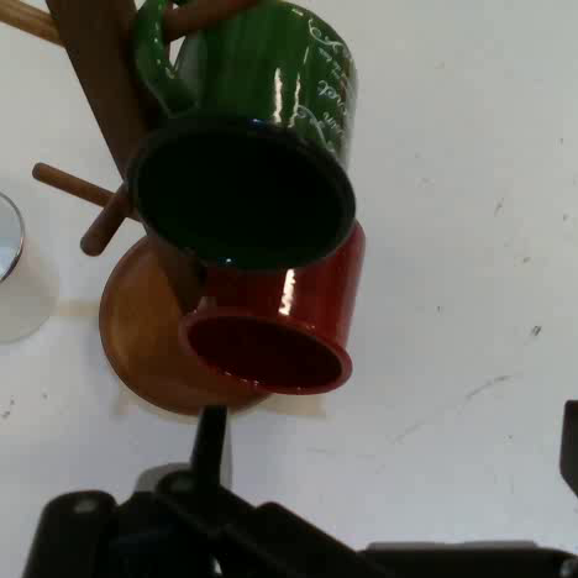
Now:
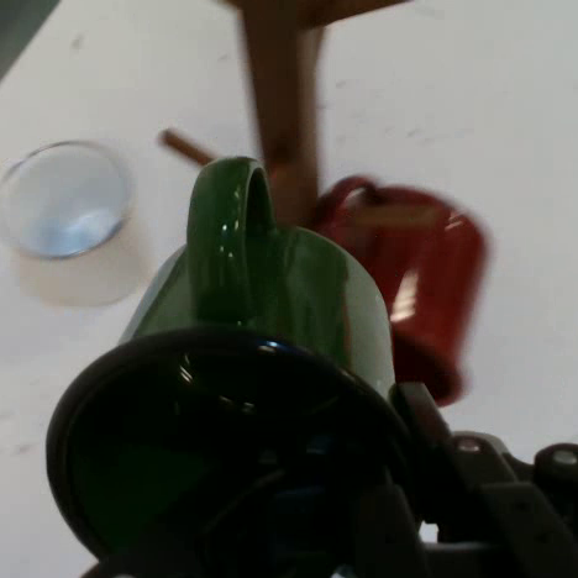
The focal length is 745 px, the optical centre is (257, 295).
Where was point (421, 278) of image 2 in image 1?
[301, 272]
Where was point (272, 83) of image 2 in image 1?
[111, 112]
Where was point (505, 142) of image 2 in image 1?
[381, 133]
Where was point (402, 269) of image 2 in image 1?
[285, 268]
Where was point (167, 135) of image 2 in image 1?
[38, 169]
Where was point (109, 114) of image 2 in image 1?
[1, 154]
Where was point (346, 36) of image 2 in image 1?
hidden
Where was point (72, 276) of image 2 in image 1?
out of view
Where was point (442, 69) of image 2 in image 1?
hidden
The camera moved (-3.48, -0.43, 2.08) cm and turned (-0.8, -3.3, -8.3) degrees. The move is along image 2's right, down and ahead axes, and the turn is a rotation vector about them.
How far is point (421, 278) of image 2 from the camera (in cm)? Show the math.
Same point in image 1: (301, 272)
Lens distortion: small
With the camera's turn undone = (301, 272) rotated by (0.8, 3.3, 8.3) degrees = (348, 271)
Parallax in x = 348 − 421 = -73 px
Pixels from centre = 348 − 257 = 91 px
Depth = (focal length × move right − pixels from centre × move ahead) / parallax = (745 × (-3.48) − 91 × 2.08) / (-73) = (-2592.6 − 189.28) / (-73) = -2781.88 / (-73) = 38.1 cm
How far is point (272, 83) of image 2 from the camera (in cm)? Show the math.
Same point in image 1: (111, 112)
Lens distortion: small
With the camera's turn undone = (111, 112) rotated by (0.8, 3.3, 8.3) degrees = (183, 87)
Parallax in x = 183 − 272 = -89 px
Pixels from centre = 183 − 257 = -74 px
Depth = (focal length × move right − pixels from centre × move ahead) / parallax = (745 × (-3.48) − (-74) × 2.08) / (-89) = (-2592.6 − (-153.92)) / (-89) = -2438.68 / (-89) = 27.4 cm
